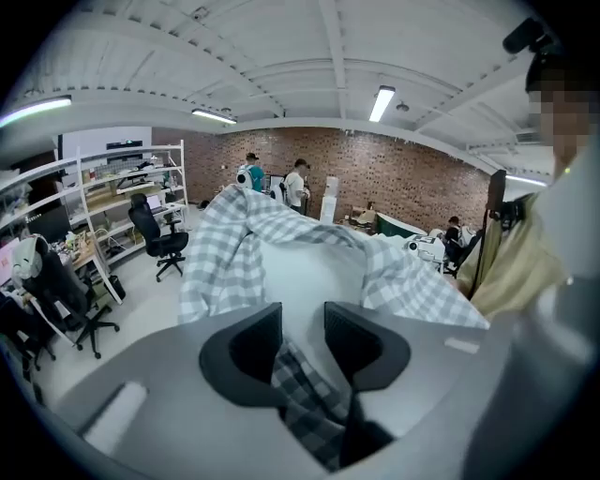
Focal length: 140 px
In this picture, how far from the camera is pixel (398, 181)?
100.7in
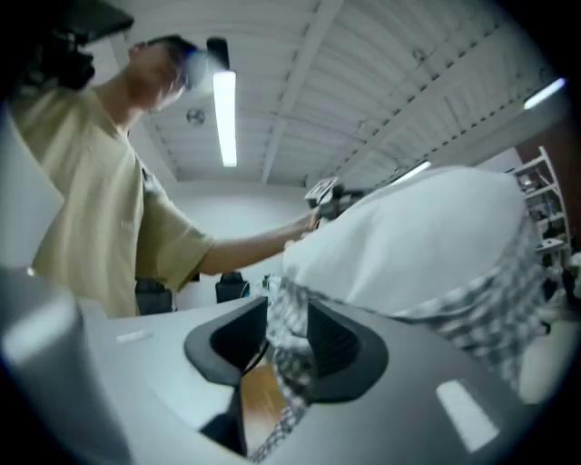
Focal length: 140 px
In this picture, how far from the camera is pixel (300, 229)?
12.5in
